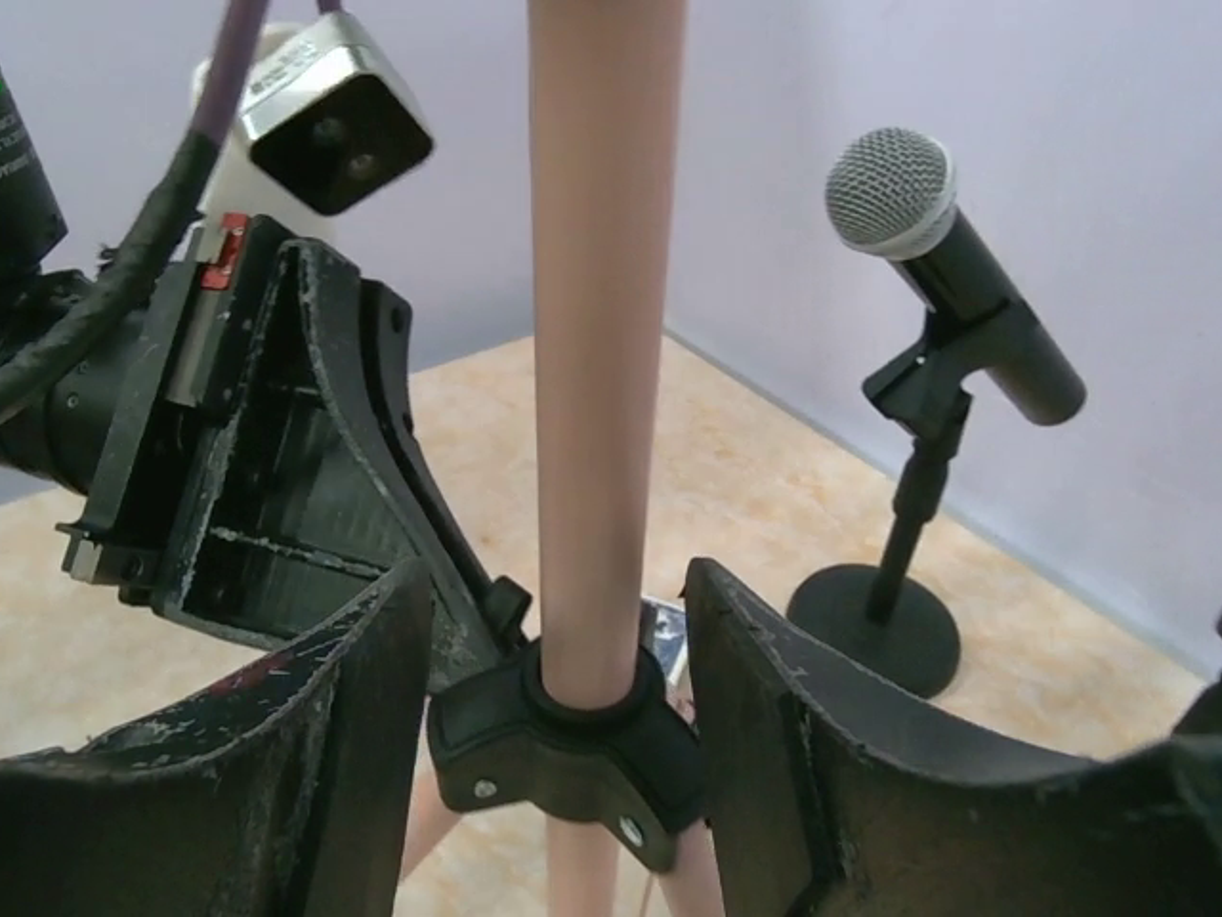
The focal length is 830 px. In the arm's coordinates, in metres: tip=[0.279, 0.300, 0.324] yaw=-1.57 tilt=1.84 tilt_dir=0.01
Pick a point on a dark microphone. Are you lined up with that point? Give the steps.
Dark microphone: pixel (900, 220)
Spot straight below the gripper: (560, 577)
Offset right in the image ~ 0.133 m
Offset up in the image ~ 0.212 m
Image right, in the arm's axes = (cos(yaw), sin(yaw)) = (cos(-1.57), sin(-1.57)) = (0.001, -1.000)
Image up, in the arm's axes = (-sin(yaw), cos(yaw)) = (1.000, 0.001)
Move = offset right * image right + offset up * image up = 0.133 * (0.001, -1.000) + 0.212 * (1.000, 0.001) = (0.212, -0.133) m
Goal = tip + move = (0.279, 0.300) + (0.212, -0.133) = (0.491, 0.167) m
Distance to move = sqrt(0.212**2 + (-0.133)**2) = 0.250 m
Lined up (within 0.02 m)? 0.250 >= 0.02, so no
